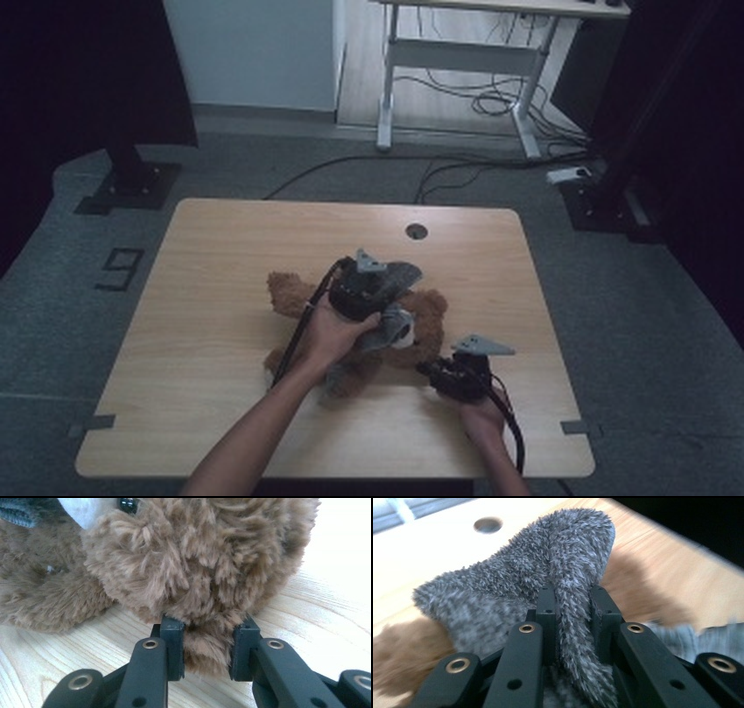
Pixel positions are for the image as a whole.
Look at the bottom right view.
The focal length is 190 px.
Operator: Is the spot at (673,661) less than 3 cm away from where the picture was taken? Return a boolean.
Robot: False
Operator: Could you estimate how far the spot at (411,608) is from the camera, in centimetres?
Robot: 23
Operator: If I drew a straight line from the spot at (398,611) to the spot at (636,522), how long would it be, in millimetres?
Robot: 410
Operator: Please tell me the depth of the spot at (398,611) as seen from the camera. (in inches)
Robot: 9
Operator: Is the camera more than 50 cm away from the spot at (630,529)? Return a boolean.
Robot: False
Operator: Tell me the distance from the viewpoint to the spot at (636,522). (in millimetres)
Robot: 367
